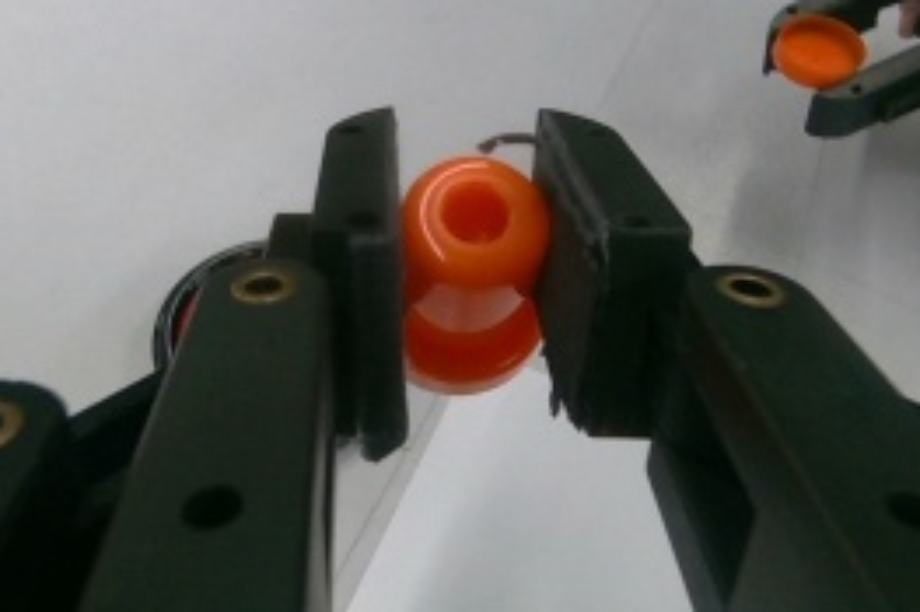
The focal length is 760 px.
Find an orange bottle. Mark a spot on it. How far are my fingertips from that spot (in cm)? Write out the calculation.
Where the fingertips would meet: pixel (446, 215), depth: about 10.8 cm
Orange bottle: pixel (477, 225), depth: about 10.1 cm
Forward = object depth - fingertip depth = 10.1 - 10.8 = -0.7 cm
Right of the fingertips: about 0.4 cm
Down from the fingertips: about 0.2 cm
Straight-line distance = sqrt(forward^2 + right^2 + down^2) = sqrt((-0.7)^2 + 0.4^2 + 0.2^2) = 0.8 cm
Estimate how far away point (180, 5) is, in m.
0.32
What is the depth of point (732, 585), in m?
0.07
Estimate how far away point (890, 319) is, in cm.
26.8
